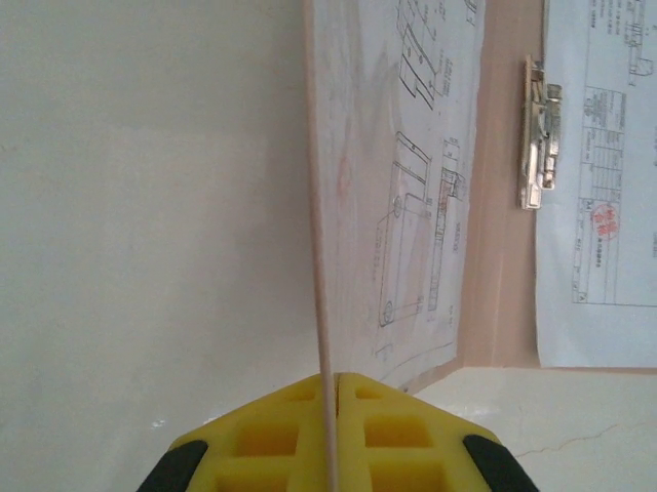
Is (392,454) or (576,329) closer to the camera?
(392,454)

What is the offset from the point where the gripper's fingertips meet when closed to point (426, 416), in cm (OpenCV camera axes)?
(1.6, -0.5, -2.3)

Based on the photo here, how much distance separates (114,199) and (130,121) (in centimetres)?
4.5

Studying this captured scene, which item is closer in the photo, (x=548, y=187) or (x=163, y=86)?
(x=163, y=86)

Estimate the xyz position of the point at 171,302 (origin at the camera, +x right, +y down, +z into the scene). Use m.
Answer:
(-0.090, 0.033, 0.231)

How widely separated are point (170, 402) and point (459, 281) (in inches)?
7.41

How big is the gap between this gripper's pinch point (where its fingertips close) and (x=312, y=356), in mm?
155

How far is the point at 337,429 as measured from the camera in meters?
0.067

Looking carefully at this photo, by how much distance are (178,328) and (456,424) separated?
197mm

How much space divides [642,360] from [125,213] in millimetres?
355

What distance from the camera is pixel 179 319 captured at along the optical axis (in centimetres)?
23.2

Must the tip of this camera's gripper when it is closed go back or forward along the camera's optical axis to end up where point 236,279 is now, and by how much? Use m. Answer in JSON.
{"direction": "forward", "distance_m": 0.143}

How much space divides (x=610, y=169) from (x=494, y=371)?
16.1 centimetres

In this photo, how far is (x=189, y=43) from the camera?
0.763ft

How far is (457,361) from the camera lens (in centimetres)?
25.9

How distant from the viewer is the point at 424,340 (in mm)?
224

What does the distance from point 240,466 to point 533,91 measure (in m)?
0.289

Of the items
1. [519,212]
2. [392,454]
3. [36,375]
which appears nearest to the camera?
[392,454]

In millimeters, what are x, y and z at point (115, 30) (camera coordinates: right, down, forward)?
(-121, -122, 226)

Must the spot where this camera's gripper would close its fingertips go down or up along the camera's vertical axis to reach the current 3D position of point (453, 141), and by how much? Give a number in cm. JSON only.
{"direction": "up", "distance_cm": 9.5}

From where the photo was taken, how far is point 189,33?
0.763 feet

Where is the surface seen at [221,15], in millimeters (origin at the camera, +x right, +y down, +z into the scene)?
(-63, -135, 236)

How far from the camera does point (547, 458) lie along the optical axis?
27.3 cm

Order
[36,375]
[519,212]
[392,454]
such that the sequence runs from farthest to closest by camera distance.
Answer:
[519,212] > [36,375] > [392,454]

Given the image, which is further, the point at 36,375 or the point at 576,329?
the point at 576,329

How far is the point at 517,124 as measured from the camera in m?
0.264

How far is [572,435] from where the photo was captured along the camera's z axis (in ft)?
0.904
